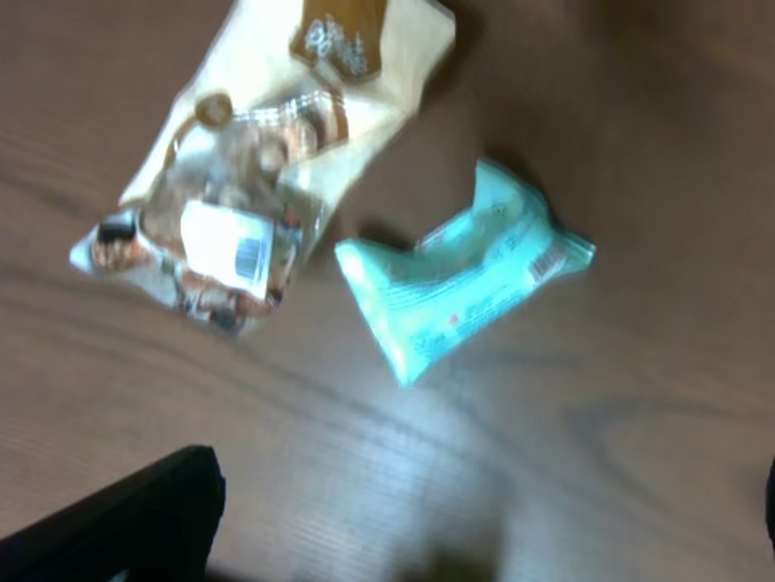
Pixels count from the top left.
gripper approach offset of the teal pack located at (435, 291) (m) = 0.166
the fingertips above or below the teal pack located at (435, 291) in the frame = below
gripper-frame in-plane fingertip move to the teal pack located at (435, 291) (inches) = 0.6 to the left / 1.7 down
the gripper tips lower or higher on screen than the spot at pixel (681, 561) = higher
